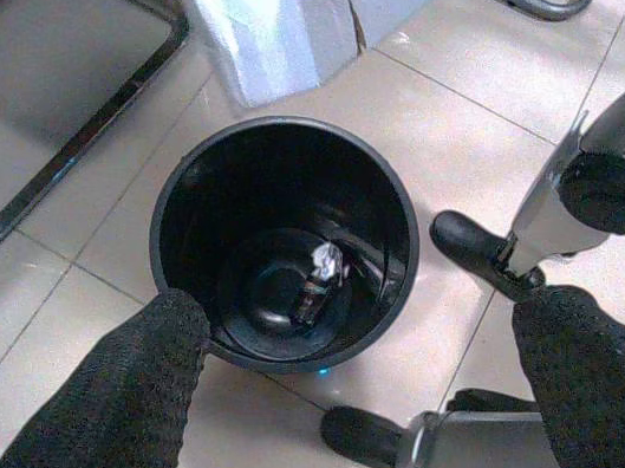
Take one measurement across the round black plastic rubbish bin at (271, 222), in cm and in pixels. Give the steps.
Physical size: about 26.0 cm
Endpoints: (204, 142), (370, 342)
Size in the image = sqrt((370 - 204)^2 + (342 - 142)^2) = 260 px
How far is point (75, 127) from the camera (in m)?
0.75
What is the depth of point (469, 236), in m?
0.72
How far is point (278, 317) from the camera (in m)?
0.70
